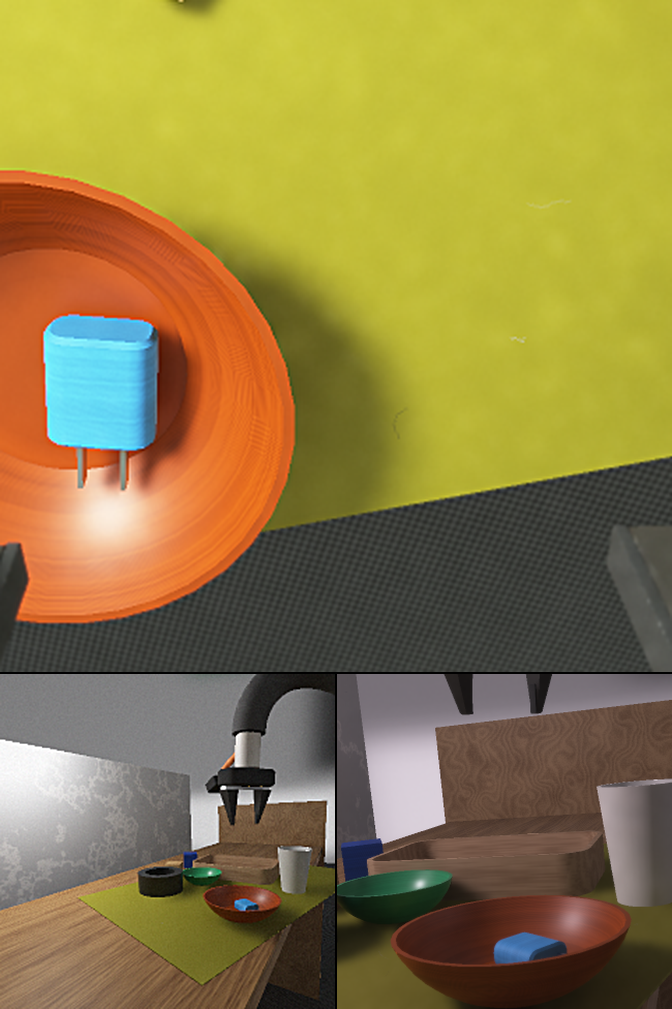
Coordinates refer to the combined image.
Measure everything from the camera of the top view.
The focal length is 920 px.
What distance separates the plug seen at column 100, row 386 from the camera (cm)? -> 25.1
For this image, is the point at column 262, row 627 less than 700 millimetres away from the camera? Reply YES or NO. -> NO.
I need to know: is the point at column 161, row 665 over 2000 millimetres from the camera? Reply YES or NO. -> NO.
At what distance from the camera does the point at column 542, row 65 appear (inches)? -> 9.5
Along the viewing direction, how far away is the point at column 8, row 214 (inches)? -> 9.3
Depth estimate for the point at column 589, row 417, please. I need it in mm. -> 289
